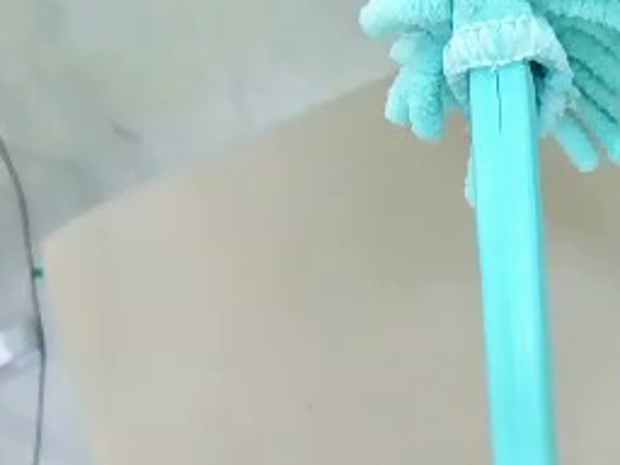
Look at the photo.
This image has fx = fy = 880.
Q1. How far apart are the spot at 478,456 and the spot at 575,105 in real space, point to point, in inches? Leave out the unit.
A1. 10.9

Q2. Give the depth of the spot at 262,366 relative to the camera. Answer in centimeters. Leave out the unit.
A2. 43.6

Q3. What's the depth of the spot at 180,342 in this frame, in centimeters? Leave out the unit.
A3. 45.5

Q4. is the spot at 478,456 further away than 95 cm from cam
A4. No

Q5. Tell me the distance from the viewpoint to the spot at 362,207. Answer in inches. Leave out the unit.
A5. 17.1

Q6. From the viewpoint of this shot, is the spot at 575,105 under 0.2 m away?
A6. Yes

